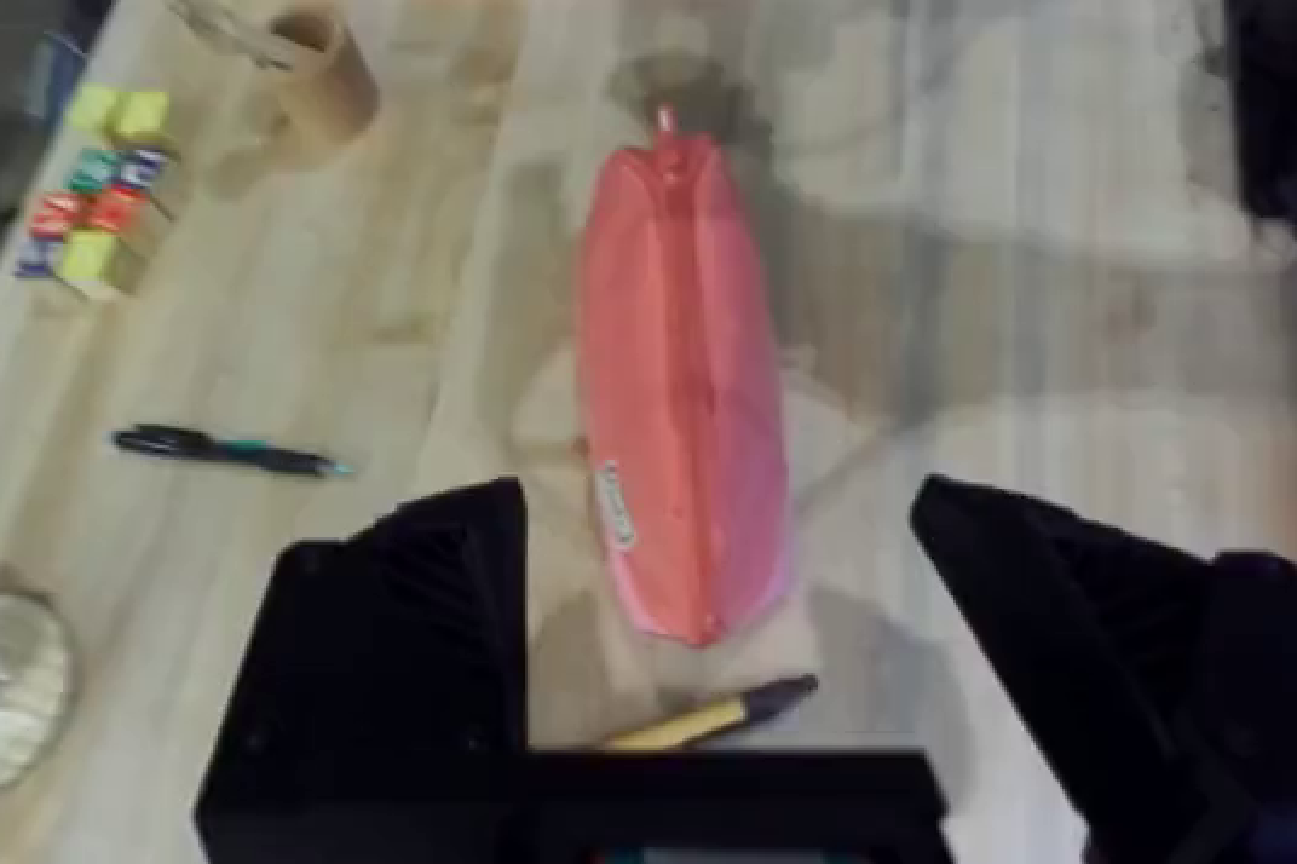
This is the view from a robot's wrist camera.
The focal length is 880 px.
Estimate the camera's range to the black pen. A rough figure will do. 48 cm
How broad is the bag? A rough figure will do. 9 cm
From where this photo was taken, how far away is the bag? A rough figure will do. 35 cm
